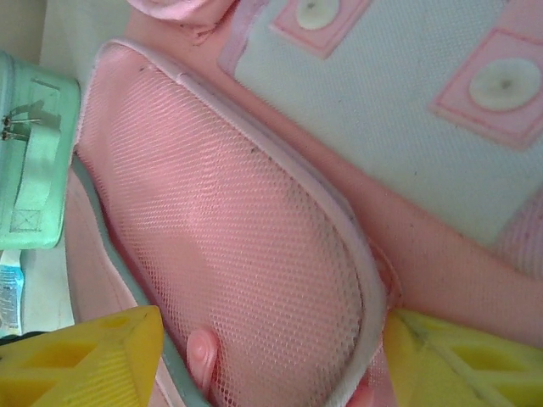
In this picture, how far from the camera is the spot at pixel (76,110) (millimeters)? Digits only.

453

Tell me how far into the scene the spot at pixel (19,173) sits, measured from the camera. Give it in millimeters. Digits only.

409

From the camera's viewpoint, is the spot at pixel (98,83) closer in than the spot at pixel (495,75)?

no

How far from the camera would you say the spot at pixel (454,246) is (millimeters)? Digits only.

83

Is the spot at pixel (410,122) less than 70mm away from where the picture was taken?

no

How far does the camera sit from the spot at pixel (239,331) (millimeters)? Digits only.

114

